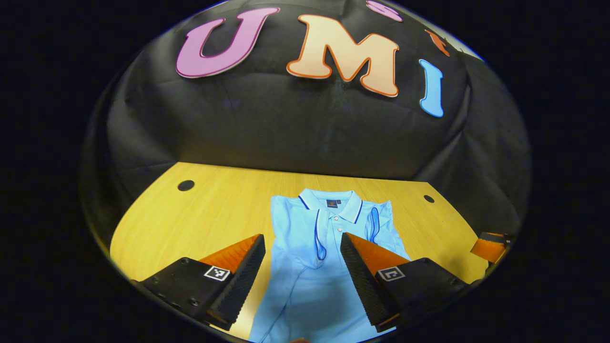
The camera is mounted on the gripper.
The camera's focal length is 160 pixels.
- Please verify whether the lens is less than 600 mm from the table at pixel (x=200, y=219).
A) Yes B) No
- A) Yes
- What distance separates the shirt at pixel (x=329, y=248) from the camera?
A) 237 mm B) 139 mm
- A) 237 mm
- Find the distance between the table at pixel (x=200, y=219) and the collar at pixel (x=330, y=209).
A) 508 mm B) 286 mm
- B) 286 mm
- From where the camera sits, does the spot at pixel (x=252, y=237) lie nearer than the spot at pixel (x=318, y=125)?
A) Yes B) No
- A) Yes
- If I'm looking through this camera, how far away is the collar at pixel (x=330, y=209)?
A) 333 mm B) 497 mm
- A) 333 mm
